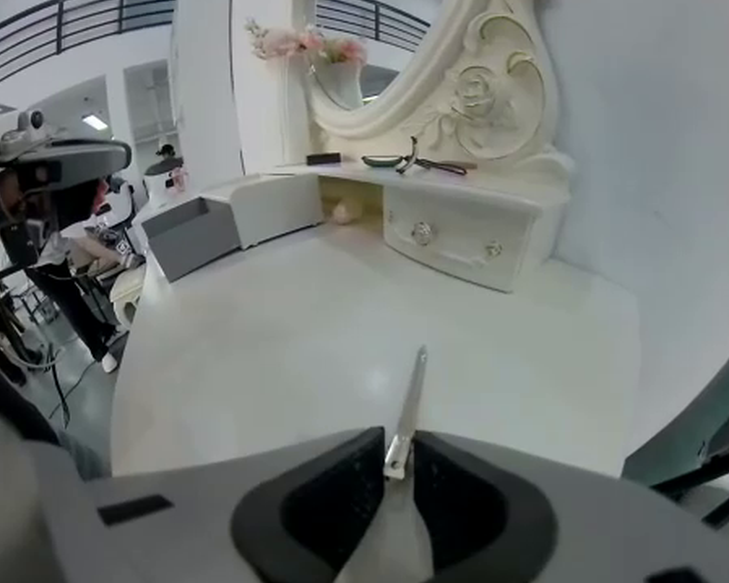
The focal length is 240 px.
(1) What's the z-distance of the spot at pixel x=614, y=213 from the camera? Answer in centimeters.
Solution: About 18.3 centimeters
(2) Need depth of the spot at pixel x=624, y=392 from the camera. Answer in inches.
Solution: About 3.8 inches
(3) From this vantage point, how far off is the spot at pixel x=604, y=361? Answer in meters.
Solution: About 0.121 meters
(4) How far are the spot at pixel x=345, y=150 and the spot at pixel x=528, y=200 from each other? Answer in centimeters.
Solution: About 42.3 centimeters
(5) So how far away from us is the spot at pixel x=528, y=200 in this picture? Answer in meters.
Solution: About 0.151 meters
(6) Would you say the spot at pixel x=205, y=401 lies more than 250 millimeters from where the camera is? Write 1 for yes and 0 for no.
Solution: 0
